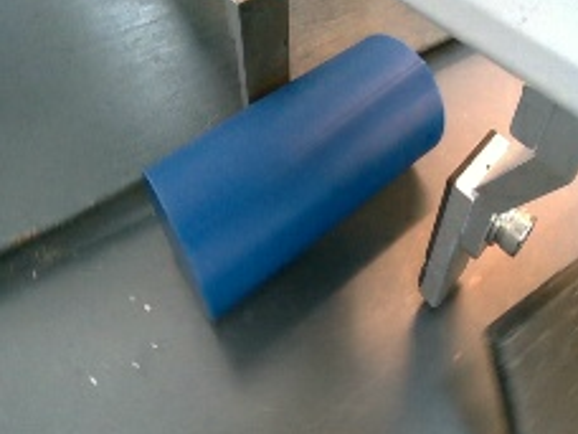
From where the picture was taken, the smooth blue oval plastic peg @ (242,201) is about 12.2 centimeters away.
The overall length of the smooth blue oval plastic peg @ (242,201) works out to 9.8 centimeters.
